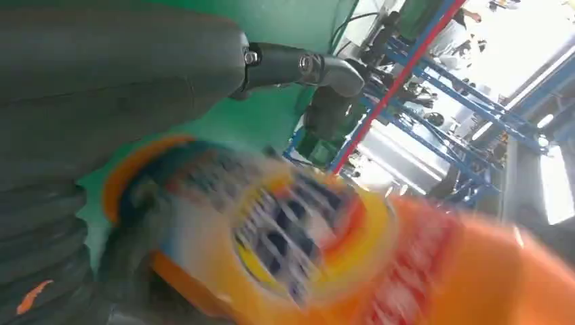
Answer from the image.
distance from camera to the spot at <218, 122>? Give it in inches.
21.8
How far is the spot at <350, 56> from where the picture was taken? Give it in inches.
38.4
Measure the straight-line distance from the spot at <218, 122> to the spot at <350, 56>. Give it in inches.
24.0
